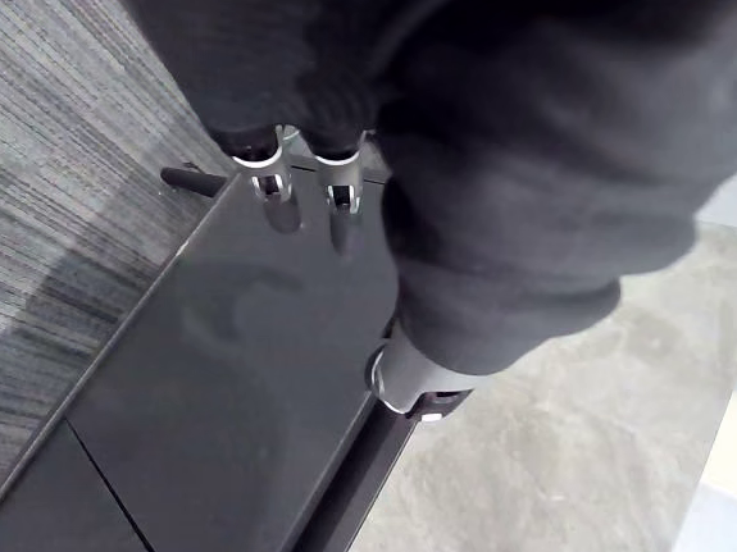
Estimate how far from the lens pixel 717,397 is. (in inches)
That's 7.2 inches.
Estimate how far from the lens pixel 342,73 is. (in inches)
That's 2.7 inches.
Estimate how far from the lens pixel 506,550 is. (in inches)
That's 7.5 inches.
